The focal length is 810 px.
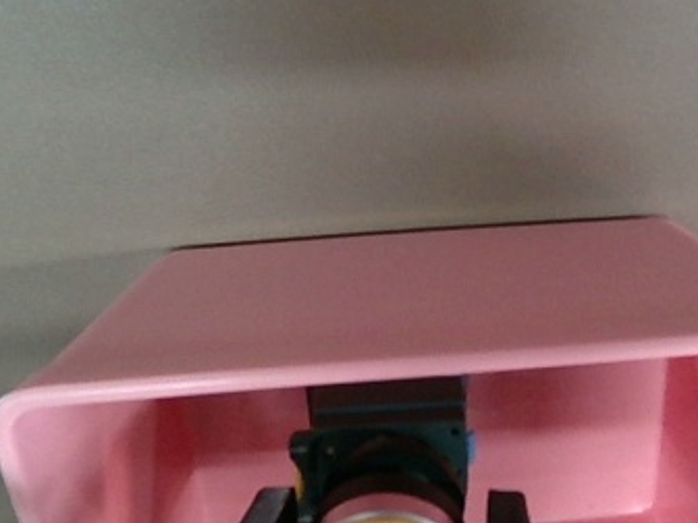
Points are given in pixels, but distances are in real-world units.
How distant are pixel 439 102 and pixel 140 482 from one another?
4.17 inches

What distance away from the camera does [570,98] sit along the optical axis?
0.179 metres

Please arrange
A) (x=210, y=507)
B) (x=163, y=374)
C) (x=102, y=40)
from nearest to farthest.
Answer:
(x=163, y=374), (x=102, y=40), (x=210, y=507)

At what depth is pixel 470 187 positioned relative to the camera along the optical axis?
188 mm

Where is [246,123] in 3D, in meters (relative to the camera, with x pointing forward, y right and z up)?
(0.183, -0.022, 0.031)

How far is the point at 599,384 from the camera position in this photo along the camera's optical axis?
209 mm

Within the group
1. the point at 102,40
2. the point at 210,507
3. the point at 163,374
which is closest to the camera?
the point at 163,374

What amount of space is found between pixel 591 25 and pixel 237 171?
0.281ft

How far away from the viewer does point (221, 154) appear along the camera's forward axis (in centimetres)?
18.6

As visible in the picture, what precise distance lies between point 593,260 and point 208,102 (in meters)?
0.090

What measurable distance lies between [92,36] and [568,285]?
0.366 feet

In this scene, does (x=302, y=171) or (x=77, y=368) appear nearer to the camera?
(x=77, y=368)

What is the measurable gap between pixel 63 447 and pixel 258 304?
42 millimetres

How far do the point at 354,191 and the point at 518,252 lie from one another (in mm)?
41

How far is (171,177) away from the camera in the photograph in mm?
188

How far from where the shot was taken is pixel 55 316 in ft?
0.666

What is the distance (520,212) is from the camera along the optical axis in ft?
0.625

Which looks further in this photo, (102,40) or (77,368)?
(102,40)

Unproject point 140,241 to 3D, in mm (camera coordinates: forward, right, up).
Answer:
(195, -48, 5)

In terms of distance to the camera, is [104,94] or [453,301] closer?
[453,301]

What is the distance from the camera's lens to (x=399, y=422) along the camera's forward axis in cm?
16.1

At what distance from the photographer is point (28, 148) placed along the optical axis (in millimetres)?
186

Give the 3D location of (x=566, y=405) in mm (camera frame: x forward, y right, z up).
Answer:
(212, 58, -39)
